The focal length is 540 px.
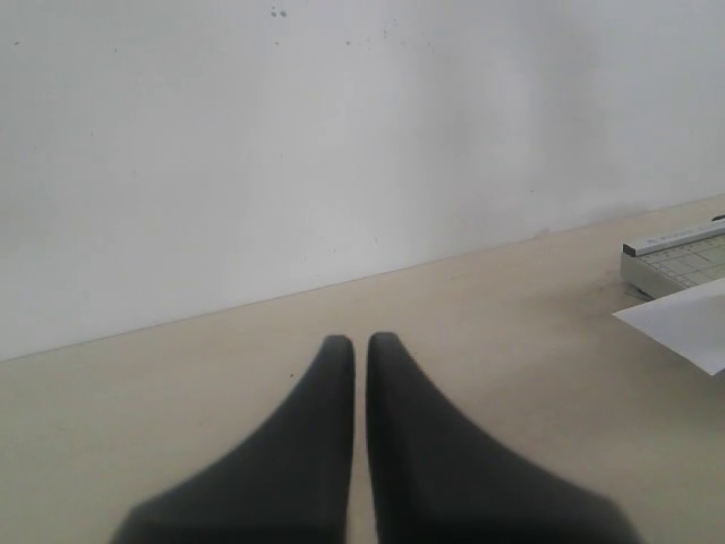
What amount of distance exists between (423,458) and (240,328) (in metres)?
0.582

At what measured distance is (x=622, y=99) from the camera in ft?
2.234

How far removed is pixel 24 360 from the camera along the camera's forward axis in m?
0.630

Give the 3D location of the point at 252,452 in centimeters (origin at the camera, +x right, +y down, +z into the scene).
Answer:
(-1.3, 2.6, 7.0)

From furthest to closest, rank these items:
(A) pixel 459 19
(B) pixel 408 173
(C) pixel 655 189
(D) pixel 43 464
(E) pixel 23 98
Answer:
(C) pixel 655 189
(B) pixel 408 173
(A) pixel 459 19
(E) pixel 23 98
(D) pixel 43 464

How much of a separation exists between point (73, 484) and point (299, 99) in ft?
1.391

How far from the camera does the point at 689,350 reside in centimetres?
43.6

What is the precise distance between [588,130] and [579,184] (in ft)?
0.226

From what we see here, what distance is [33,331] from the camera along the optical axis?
648mm

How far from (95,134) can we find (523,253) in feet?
1.693

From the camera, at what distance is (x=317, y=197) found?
2.143ft

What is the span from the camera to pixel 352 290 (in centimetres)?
66.8

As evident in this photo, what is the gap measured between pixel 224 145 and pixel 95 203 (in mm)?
155

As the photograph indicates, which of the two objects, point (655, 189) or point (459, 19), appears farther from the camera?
point (655, 189)

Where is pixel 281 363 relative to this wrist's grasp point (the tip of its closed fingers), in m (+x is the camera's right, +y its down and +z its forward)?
(-0.074, 0.089, 0.434)

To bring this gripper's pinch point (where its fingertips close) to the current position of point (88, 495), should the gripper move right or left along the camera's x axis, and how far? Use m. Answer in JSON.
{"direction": "left", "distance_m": 0.208}

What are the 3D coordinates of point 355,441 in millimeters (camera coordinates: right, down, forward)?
(0, 36, 103)

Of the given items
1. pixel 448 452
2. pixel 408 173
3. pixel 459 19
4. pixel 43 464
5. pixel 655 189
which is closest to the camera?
pixel 448 452

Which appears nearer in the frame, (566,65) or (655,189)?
(566,65)

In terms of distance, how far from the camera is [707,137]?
0.727 meters

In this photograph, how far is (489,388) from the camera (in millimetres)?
477

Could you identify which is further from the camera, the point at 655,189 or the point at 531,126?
the point at 655,189

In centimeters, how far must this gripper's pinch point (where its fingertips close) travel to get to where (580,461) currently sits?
34.5

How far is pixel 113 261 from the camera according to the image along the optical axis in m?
0.635

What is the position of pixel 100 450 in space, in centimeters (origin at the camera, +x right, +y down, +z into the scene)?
(-22.0, 17.6, 47.8)

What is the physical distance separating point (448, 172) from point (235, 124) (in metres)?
0.261

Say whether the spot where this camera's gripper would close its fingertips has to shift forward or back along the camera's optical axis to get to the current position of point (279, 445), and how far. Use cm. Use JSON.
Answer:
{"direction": "back", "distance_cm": 5.0}
